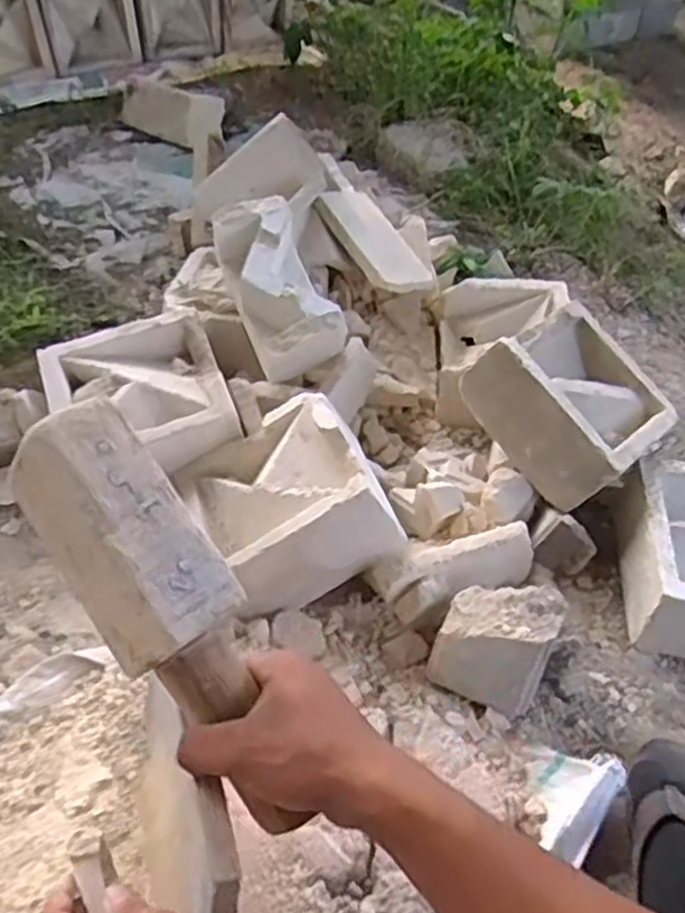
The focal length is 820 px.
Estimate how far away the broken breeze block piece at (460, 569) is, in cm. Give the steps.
Opposite edges: (386, 603), (530, 538)
Physical span ≈ 16.8 cm
Apparent span = √((530 - 386)² + (603 - 538)²) = 158 px
Distance from the camera = focal length · physical span / apparent span = 820 · 16.8 / 158 = 87.2 cm
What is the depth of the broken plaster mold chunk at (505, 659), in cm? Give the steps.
Opposite edges: (549, 583), (498, 712)
Physical span ≈ 13.8 cm
Apparent span = √((549 - 498)² + (712 - 583)²) = 139 px
Distance from the camera = focal length · physical span / apparent span = 820 · 13.8 / 139 = 81.4 cm
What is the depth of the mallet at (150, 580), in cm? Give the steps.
Opposite edges: (45, 418), (242, 718)
Physical span ≈ 19.5 cm
Apparent span = √((242 - 45)² + (718 - 418)²) = 359 px
Distance from the camera = focal length · physical span / apparent span = 820 · 19.5 / 359 = 44.5 cm
